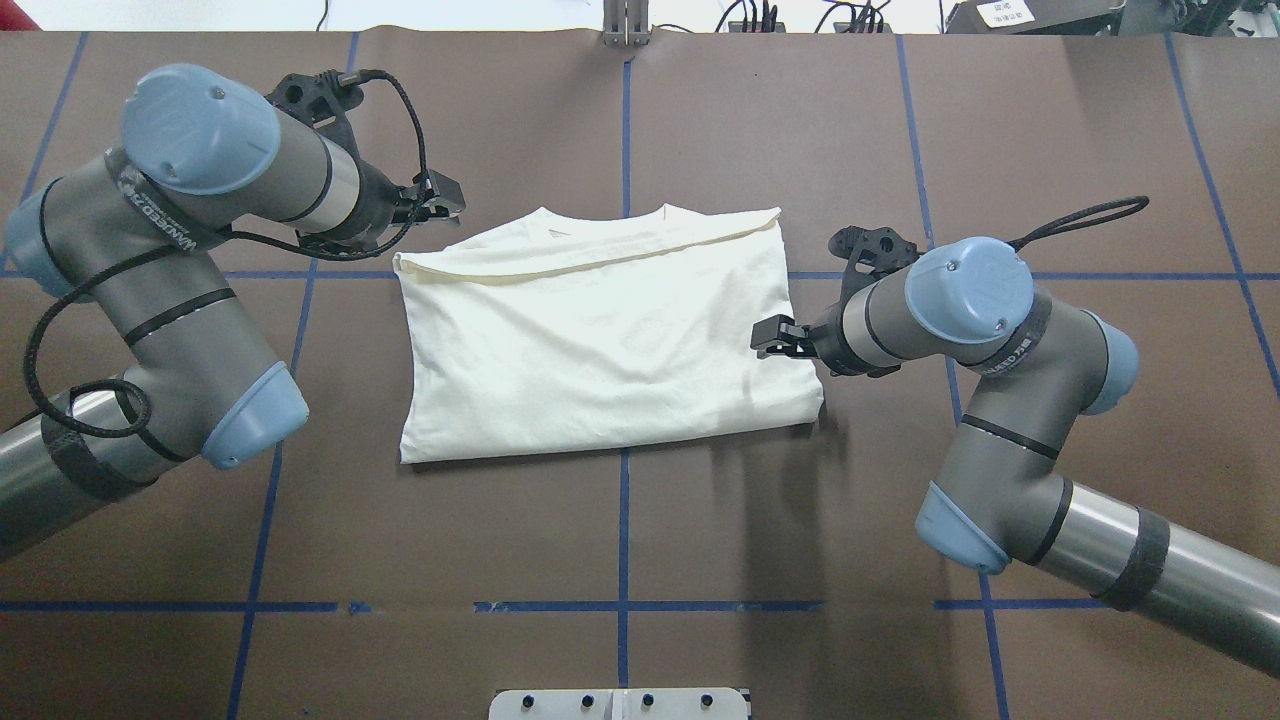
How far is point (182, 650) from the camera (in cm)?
73.3
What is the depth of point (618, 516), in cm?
79.1
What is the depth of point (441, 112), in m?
0.984
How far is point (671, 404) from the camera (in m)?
0.822
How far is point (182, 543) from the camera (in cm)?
77.1
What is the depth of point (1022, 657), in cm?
74.4
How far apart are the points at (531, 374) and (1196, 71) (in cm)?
106.2
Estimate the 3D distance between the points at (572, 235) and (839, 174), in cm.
37.6
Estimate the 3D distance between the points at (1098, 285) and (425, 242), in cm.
87.1
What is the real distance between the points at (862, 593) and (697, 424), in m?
0.256
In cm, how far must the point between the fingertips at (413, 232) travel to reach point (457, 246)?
17.0
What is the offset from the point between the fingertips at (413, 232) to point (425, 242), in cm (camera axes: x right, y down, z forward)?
-4.4, -2.0, 18.0
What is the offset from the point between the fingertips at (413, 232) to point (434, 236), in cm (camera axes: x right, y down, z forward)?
-3.4, -2.9, 18.7
